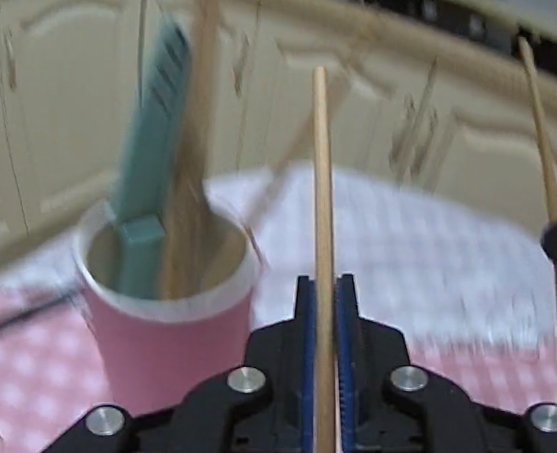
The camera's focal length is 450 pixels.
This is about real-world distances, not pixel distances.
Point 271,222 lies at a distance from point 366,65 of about 0.55 meters.
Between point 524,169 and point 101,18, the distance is 1.04 meters.
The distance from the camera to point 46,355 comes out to 0.25 meters.
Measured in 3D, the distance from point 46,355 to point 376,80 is 0.75 meters.
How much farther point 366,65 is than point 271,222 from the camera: 0.43 meters.
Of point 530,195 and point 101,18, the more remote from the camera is point 101,18.
